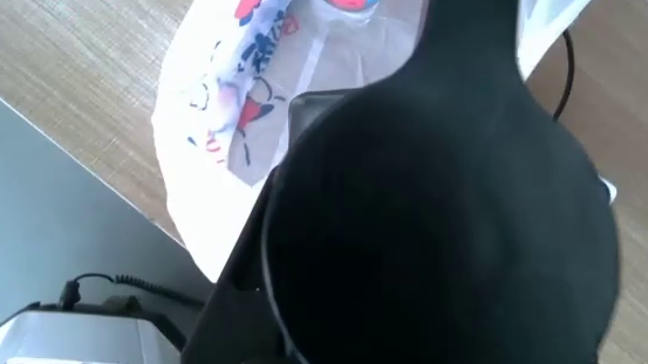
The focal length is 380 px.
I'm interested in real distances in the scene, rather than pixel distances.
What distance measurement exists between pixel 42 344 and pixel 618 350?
952 mm

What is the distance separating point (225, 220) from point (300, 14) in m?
0.207

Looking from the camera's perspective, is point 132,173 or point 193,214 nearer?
point 193,214

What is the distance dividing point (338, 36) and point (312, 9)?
32 mm

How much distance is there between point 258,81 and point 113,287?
2.760 ft

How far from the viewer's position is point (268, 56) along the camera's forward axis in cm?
33.4

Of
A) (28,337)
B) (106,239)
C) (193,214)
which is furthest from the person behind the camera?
(106,239)

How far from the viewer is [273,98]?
1.079 ft

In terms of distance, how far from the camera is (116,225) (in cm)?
95.1

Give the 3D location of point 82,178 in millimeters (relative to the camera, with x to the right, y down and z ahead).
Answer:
(-603, -9, 950)

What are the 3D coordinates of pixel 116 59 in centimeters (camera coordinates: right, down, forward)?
(-16.7, -10.0, 31.0)

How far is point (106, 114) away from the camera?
303 millimetres

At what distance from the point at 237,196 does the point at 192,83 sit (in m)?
0.089

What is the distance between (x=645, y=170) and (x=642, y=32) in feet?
0.476

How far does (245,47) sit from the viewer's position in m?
0.312

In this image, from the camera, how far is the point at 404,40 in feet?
1.098

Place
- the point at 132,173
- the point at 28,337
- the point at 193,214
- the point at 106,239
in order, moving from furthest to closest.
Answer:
the point at 106,239
the point at 28,337
the point at 132,173
the point at 193,214

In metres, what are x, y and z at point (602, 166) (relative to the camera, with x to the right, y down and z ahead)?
(0.272, -0.015, 0.367)

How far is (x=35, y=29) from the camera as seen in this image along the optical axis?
0.998 feet

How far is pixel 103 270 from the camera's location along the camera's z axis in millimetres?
939

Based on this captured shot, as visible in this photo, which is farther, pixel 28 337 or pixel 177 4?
pixel 28 337

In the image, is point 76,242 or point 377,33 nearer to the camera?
point 377,33

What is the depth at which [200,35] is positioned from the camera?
0.253m
